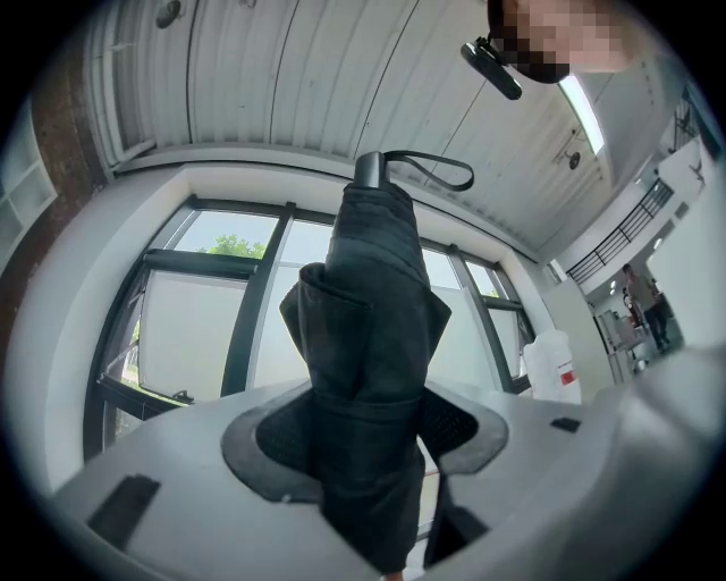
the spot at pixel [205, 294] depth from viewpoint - 78.9 cm
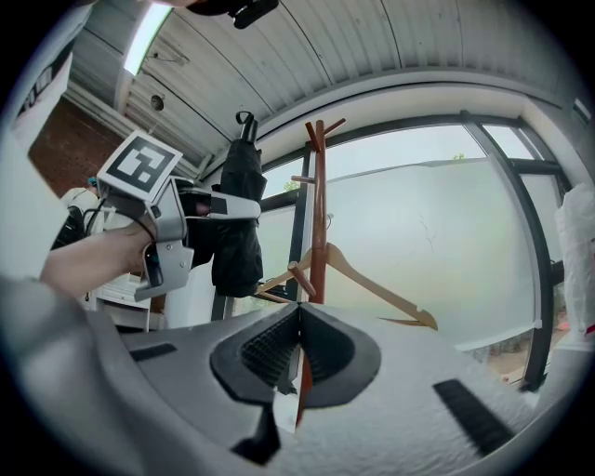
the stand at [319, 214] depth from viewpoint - 30.8 cm
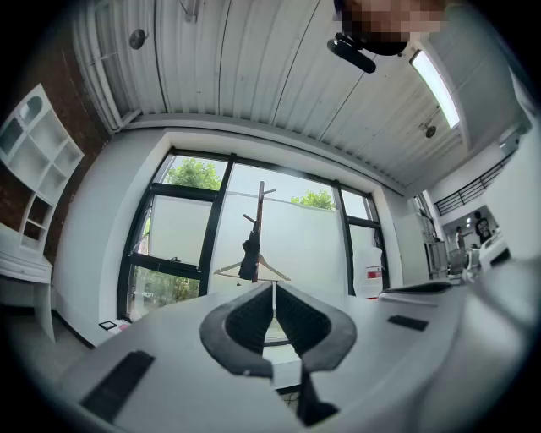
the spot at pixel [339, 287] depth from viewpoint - 135.1 cm
